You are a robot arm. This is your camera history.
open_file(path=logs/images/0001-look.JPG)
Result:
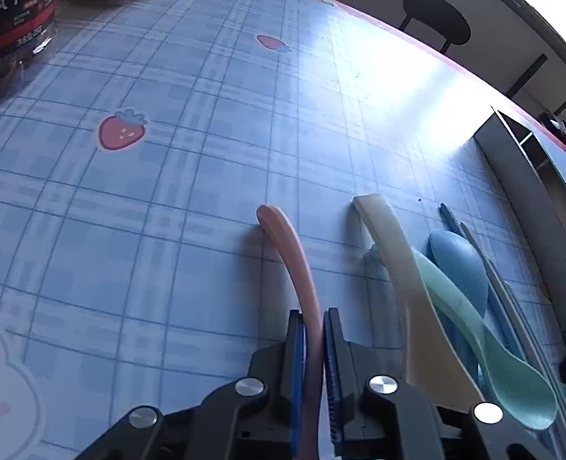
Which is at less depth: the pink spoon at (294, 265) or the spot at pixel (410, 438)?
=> From the camera's viewpoint, the closer of the pink spoon at (294, 265) and the spot at pixel (410, 438) is the spot at pixel (410, 438).
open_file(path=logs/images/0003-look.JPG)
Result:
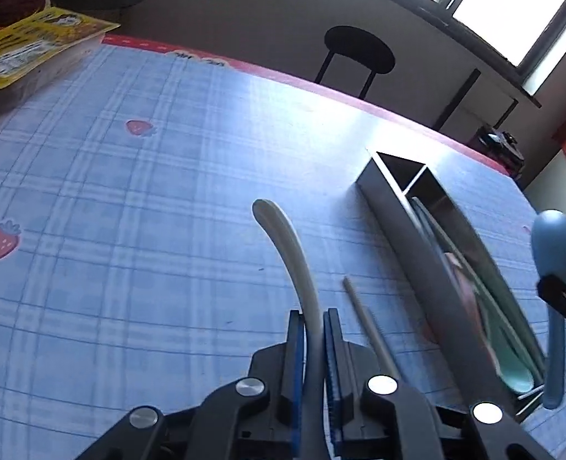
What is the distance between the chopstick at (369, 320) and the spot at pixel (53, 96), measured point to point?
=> As the crow flies, the chopstick at (369, 320) to the spot at pixel (53, 96) is 354 mm.
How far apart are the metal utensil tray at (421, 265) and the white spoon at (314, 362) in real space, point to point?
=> Taking depth into account, the metal utensil tray at (421, 265) and the white spoon at (314, 362) are 194 mm apart.
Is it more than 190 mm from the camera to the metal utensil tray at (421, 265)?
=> yes
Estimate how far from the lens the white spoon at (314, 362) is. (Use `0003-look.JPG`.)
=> The camera sees the white spoon at (314, 362) at a depth of 103 mm.
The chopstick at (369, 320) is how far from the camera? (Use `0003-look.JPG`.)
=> The chopstick at (369, 320) appears at a camera distance of 232 mm.
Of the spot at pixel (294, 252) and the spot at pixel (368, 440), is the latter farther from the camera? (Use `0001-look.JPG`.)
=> no
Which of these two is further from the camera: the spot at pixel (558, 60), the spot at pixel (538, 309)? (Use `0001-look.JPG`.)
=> Of the pair the spot at pixel (558, 60) and the spot at pixel (538, 309), the one farther out is the spot at pixel (558, 60).
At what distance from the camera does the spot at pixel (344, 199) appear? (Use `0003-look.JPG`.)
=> The picture puts the spot at pixel (344, 199) at a depth of 322 mm.
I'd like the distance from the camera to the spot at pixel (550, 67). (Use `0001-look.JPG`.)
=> The spot at pixel (550, 67) lies at roughly 1053 mm from the camera.
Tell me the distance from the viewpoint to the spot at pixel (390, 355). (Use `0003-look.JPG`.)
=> The spot at pixel (390, 355) lies at roughly 217 mm from the camera.
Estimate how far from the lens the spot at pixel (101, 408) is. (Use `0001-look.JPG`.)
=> Relative to the camera, the spot at pixel (101, 408) sits at a depth of 89 mm.
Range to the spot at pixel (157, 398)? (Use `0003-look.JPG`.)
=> The camera is separated from the spot at pixel (157, 398) by 149 mm.
